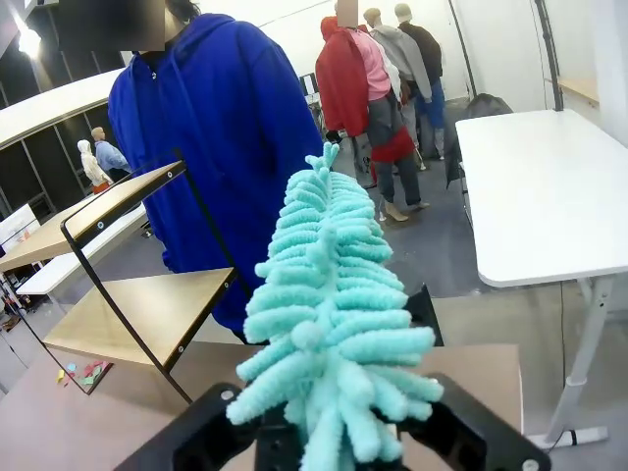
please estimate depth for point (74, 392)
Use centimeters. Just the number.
62.7
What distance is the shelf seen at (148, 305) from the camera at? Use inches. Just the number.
20.2
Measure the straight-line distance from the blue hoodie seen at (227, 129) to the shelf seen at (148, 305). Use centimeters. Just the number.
32.7
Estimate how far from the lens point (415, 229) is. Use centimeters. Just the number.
237.3
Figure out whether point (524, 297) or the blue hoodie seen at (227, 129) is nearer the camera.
blue hoodie seen at (227, 129)
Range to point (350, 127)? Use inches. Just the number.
83.5
